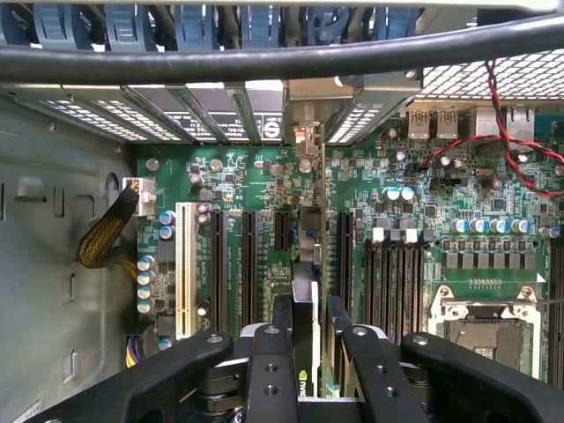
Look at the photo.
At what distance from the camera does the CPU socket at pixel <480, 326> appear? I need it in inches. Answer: Looking through the camera, the CPU socket at pixel <480, 326> is about 9.0 in away.
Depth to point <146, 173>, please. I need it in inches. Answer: The photo places point <146, 173> at a depth of 9.0 in.
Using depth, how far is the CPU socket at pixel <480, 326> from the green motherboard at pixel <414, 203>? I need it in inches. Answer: The actual distance between the CPU socket at pixel <480, 326> and the green motherboard at pixel <414, 203> is close to 3.7 in.
